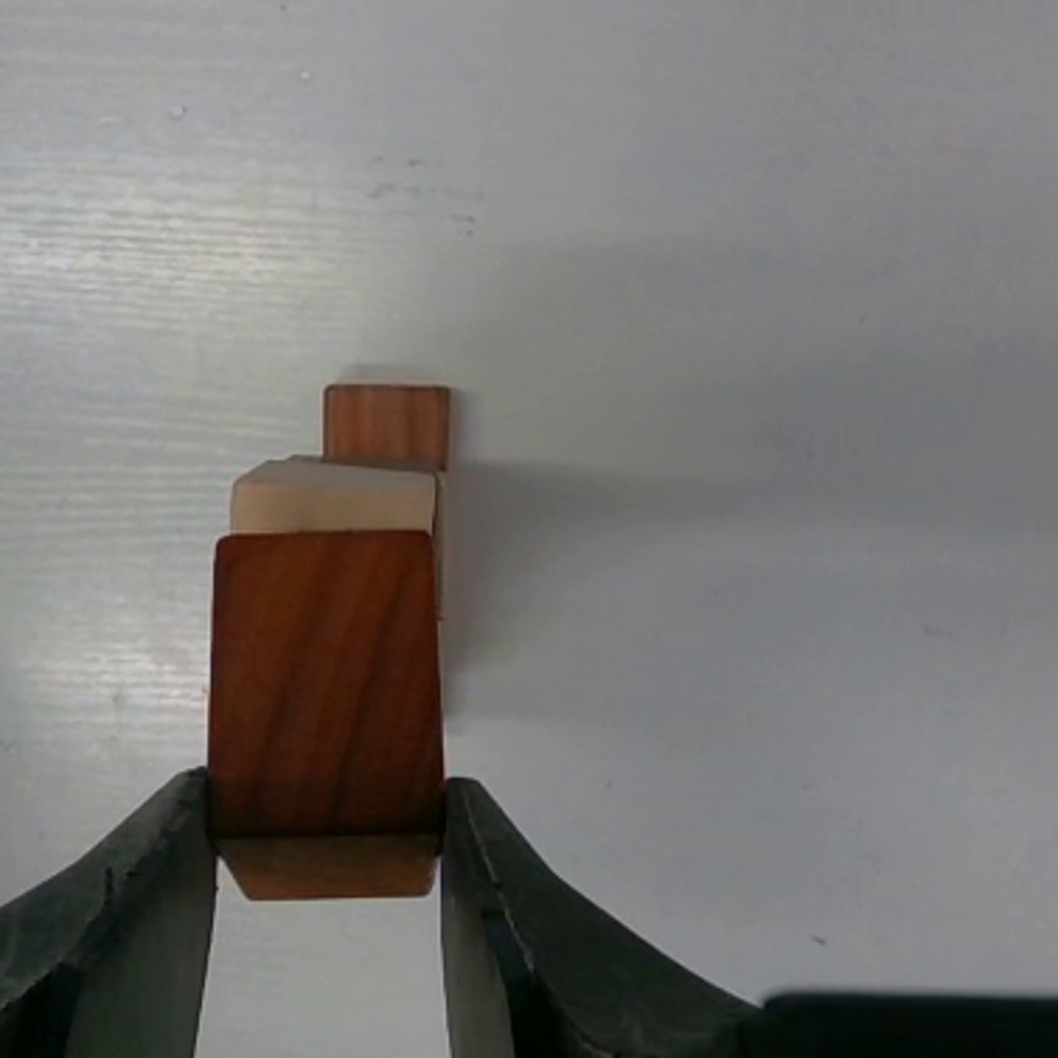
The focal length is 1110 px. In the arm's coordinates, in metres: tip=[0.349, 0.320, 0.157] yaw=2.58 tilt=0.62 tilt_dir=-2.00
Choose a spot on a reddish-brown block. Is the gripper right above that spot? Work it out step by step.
Reddish-brown block: pixel (324, 688)
Going straight down, the gripper lands at: (328, 804)
Error right in the image ≈ 0.000 m
Error up in the image ≈ 0.017 m
Image right, in the arm's axes = (cos(yaw), sin(yaw)) = (cos(2.58), sin(2.58)) = (-0.846, 0.533)
Image up, in the arm's axes = (-sin(yaw), cos(yaw)) = (-0.533, -0.846)
Move = error right × image right + error up × image up = 0.000 × (-0.846, 0.533) + 0.017 × (-0.533, -0.846) = (-0.009, -0.014) m
New position = tip + move = (0.349, 0.320) + (-0.009, -0.014) = (0.340, 0.306) m
Distance to move = √((-0.009)² + (-0.014)²) = 0.017 m
Lined up (within 0.02 m)? 0.017 < 0.02, so yes
